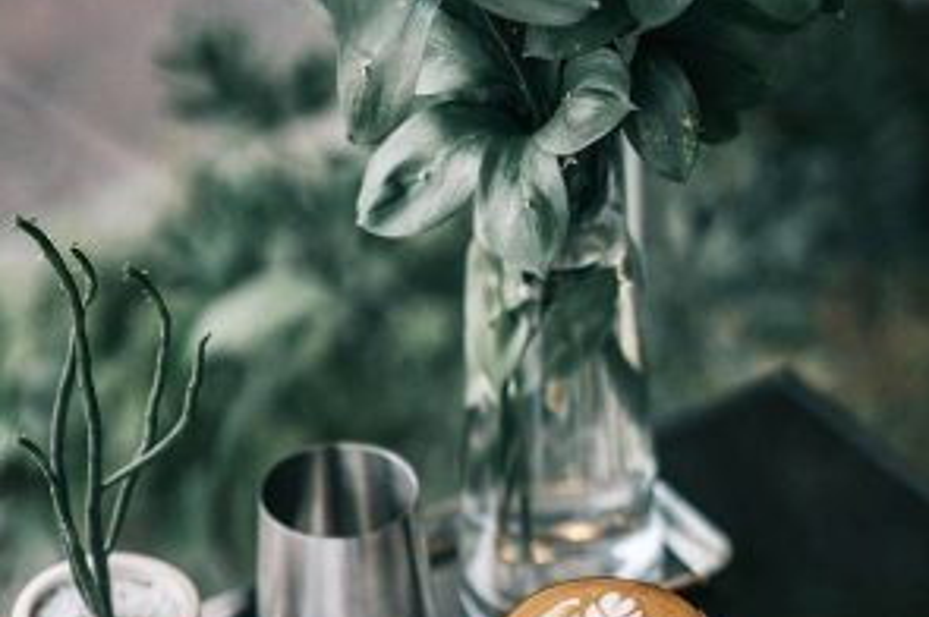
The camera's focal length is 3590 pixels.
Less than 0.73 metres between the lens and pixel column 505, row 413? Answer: Nope
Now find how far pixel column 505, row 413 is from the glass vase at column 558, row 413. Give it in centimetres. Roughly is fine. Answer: About 2 centimetres
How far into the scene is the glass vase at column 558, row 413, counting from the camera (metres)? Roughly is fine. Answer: About 1.43 metres
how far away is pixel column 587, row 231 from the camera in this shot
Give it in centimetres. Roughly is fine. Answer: About 138 centimetres
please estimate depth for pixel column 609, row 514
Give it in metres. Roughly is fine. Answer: About 1.46 metres
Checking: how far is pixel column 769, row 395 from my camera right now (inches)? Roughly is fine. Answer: About 64 inches
